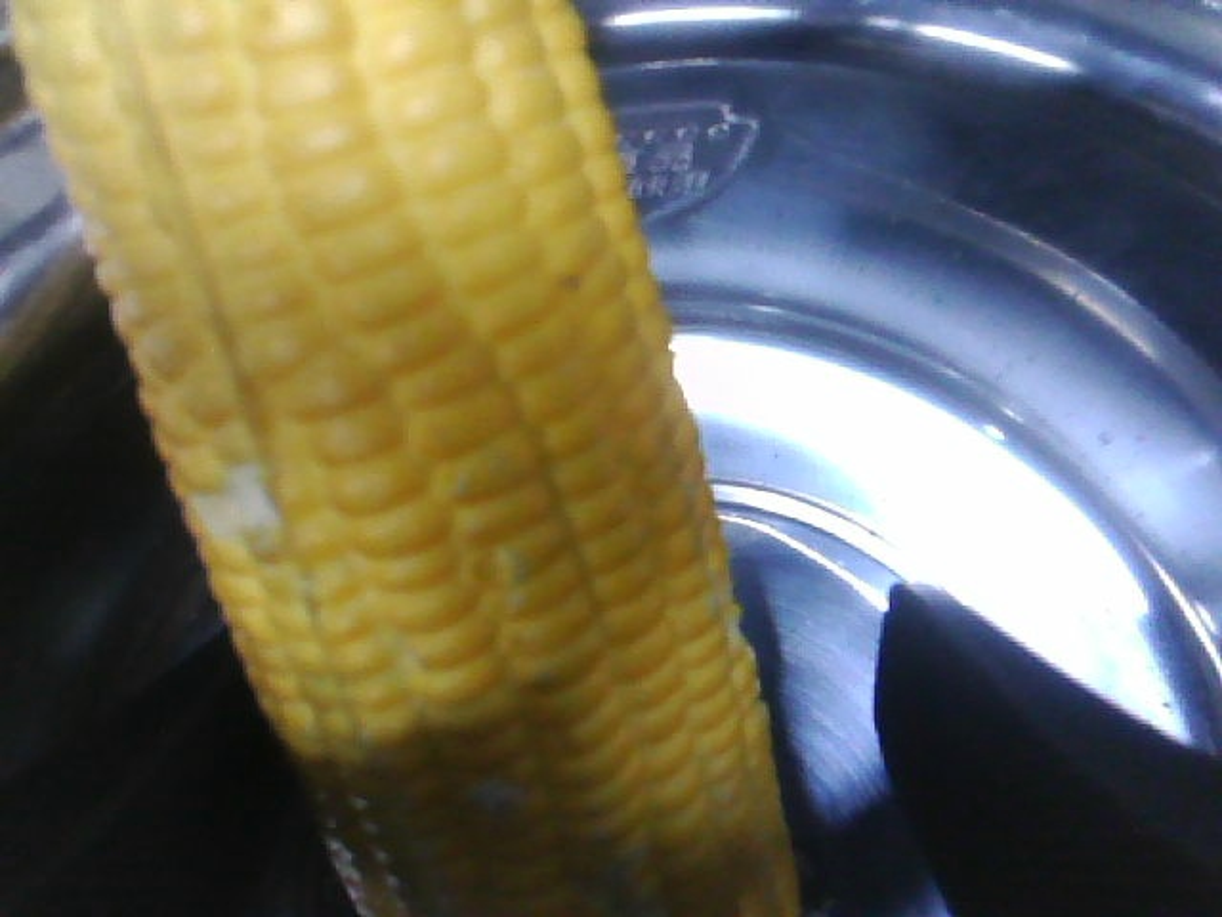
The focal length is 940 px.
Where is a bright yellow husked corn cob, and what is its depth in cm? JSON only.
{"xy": [367, 243], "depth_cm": 6.7}
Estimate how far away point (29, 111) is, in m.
0.093
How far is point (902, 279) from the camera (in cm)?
15.0
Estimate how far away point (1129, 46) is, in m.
0.112
